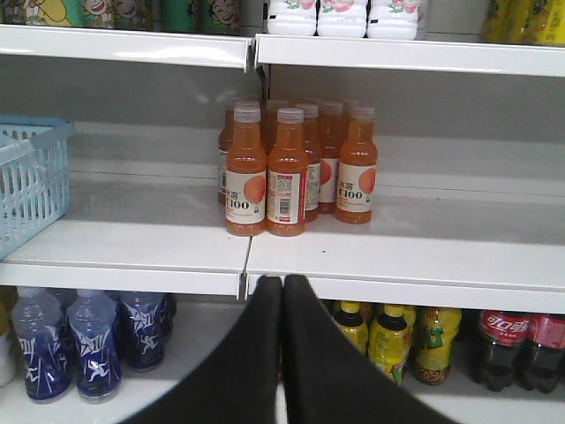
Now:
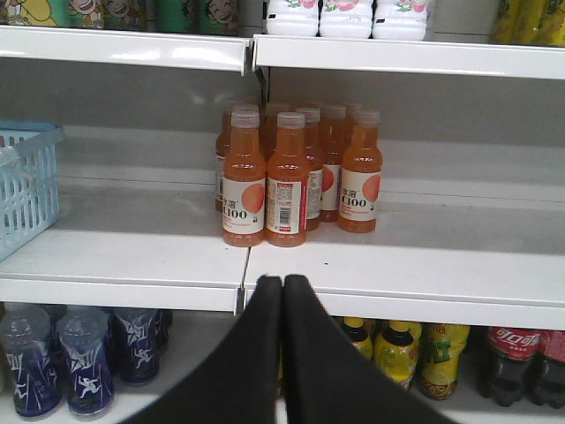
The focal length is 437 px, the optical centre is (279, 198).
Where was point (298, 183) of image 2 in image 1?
[297, 175]
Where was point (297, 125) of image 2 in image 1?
[296, 120]
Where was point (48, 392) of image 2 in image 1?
[59, 376]
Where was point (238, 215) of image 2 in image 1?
[240, 205]
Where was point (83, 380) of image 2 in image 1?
[92, 364]
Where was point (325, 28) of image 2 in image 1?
[322, 28]
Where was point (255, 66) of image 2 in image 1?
[257, 64]
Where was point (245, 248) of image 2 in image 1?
[247, 237]
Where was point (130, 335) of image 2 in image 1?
[136, 322]
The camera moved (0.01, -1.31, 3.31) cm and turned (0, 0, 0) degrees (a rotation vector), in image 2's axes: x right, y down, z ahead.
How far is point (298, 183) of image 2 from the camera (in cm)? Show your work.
Match in image 1: (297, 175)
Lens distortion: small
With the camera's turn undone = (297, 175) rotated by (0, 0, 0) degrees = (297, 175)
Shift in y = 175 - 183 = -8 px, too small to triangulate
Estimated depth ≈ 62.3 cm
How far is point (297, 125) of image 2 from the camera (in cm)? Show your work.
Match in image 1: (296, 120)
Lens distortion: small
With the camera's turn undone = (296, 120) rotated by (0, 0, 0) degrees = (296, 120)
Shift in y = 120 - 125 = -5 px, too small to triangulate
Estimated depth ≈ 61.1 cm
